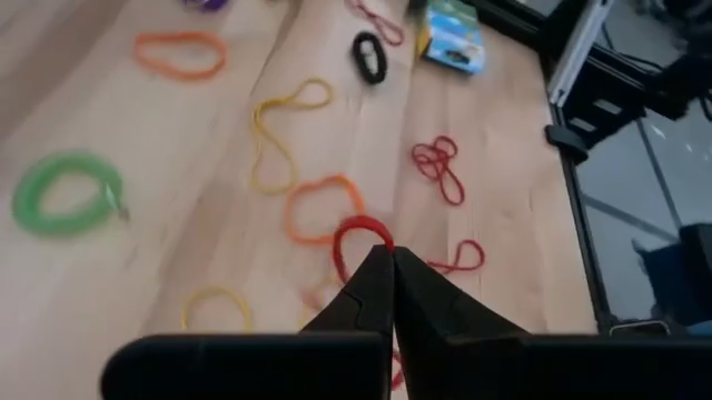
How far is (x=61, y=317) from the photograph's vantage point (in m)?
0.178

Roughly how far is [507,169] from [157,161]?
31.1cm

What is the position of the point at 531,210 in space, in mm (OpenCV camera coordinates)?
(166, 7, 347)

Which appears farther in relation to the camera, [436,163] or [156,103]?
[436,163]

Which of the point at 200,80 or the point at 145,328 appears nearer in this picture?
the point at 145,328

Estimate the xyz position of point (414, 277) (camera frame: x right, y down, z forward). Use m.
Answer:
(0.013, 0.017, 0.082)

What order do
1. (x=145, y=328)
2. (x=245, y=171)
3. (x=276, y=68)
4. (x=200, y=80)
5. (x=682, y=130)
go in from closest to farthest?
(x=145, y=328) → (x=245, y=171) → (x=200, y=80) → (x=276, y=68) → (x=682, y=130)

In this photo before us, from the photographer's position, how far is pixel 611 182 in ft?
6.521

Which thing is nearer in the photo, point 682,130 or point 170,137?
point 170,137

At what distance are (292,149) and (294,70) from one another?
8.8cm

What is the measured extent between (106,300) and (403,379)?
17.5 centimetres

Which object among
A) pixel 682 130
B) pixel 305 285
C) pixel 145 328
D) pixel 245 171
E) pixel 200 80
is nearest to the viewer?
pixel 145 328

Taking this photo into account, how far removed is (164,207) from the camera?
0.222 meters

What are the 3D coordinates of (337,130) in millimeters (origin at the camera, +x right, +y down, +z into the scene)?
(-18, -62, 305)

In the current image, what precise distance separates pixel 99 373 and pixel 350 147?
218mm

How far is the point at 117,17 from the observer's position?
0.279 meters

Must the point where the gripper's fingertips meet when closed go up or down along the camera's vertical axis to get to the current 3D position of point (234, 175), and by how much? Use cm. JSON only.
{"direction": "up", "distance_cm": 3.9}

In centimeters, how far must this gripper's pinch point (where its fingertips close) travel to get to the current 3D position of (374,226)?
16.2

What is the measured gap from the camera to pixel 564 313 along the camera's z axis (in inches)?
11.75

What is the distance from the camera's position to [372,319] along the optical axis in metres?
0.064

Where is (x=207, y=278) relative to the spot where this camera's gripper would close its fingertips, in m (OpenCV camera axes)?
(-0.099, 0.025, 0.102)

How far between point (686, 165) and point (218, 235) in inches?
126.70

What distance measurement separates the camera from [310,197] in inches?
10.39

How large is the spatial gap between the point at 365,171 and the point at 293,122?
71 mm

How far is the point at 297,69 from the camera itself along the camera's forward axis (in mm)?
322

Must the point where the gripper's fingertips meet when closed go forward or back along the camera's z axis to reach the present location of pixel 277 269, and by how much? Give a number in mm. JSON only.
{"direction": "forward", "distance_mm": 120}

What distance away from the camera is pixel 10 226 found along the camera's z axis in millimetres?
189
